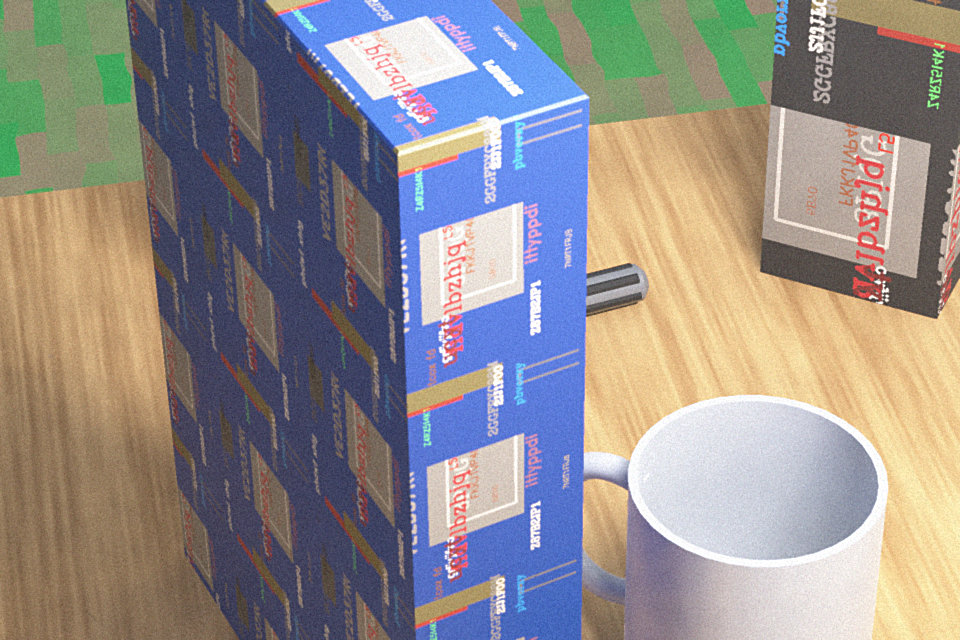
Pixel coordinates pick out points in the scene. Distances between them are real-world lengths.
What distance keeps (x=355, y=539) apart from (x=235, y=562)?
15.1 centimetres

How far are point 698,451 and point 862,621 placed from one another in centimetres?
8.7

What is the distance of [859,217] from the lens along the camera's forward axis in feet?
3.851

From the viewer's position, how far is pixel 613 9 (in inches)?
100.28

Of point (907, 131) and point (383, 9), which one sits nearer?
point (383, 9)

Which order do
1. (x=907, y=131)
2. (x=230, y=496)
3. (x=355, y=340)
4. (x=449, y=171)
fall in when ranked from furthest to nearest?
1. (x=907, y=131)
2. (x=230, y=496)
3. (x=355, y=340)
4. (x=449, y=171)

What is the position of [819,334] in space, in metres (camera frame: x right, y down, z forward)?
(0.146, 0.006, 1.181)

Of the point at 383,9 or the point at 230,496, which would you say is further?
the point at 230,496

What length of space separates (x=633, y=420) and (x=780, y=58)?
16.2 centimetres

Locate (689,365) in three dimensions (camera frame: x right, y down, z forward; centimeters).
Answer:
(8.9, 1.9, 116.6)

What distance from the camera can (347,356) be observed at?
2.696ft

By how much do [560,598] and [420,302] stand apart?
142 millimetres

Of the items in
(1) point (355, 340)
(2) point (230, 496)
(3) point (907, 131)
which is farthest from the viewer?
(3) point (907, 131)

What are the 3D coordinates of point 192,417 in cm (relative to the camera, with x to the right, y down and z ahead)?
(-10.5, 3.6, 100.3)

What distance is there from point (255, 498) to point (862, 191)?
0.337 meters

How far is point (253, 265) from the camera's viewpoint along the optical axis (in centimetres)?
88.0

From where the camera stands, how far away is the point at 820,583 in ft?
3.064

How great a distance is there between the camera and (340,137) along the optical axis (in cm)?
76.9

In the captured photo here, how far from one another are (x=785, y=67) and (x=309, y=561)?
34.4 centimetres

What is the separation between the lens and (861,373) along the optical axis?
116.0 cm

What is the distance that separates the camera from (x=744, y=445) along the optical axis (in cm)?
100.5

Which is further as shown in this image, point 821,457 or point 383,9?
point 821,457

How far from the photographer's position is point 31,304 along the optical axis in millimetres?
1204
